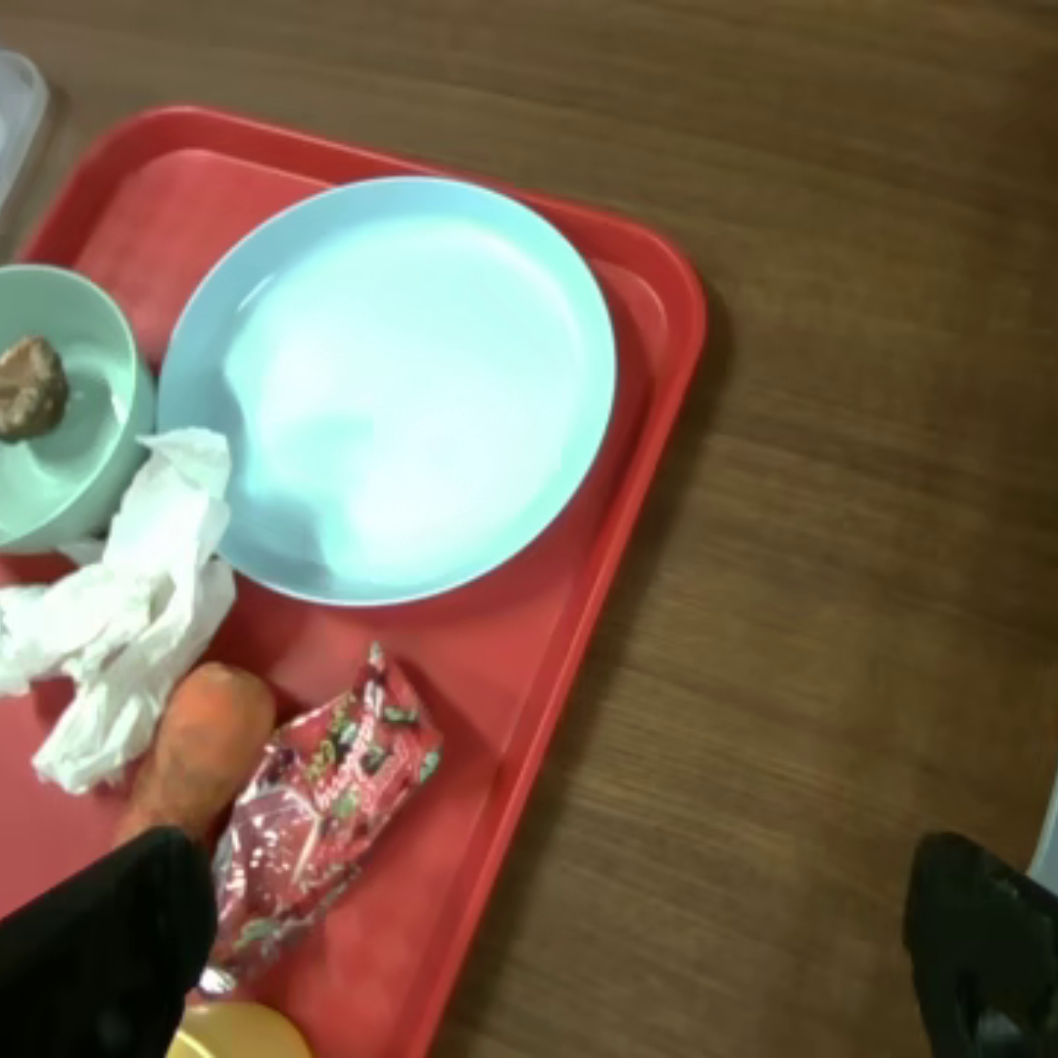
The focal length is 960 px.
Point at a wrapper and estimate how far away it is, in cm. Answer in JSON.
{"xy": [348, 762], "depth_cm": 33.6}
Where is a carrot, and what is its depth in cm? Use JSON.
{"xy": [218, 718], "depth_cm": 32.5}
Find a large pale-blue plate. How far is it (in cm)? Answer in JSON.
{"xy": [389, 362], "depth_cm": 39.6}
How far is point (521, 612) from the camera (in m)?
0.361
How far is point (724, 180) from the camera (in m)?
0.412
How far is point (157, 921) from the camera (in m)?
0.084
